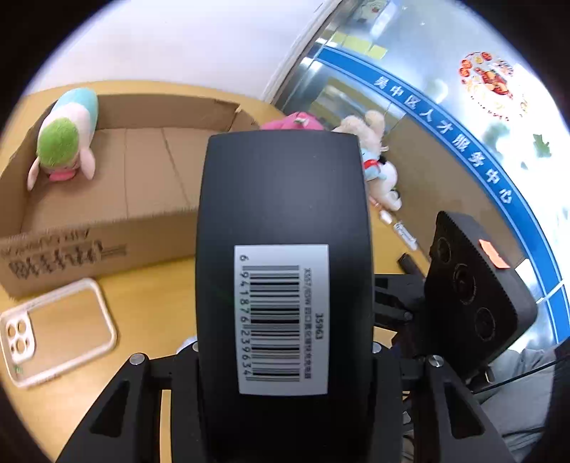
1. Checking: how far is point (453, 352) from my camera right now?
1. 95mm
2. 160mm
1
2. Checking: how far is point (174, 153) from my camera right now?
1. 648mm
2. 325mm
2
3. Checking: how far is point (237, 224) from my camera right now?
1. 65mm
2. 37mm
1
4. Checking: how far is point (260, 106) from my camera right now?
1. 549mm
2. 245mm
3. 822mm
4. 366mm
3
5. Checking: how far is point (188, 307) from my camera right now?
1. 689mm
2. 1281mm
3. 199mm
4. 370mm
3
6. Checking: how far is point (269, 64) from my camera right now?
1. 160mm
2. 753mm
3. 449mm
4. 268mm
2
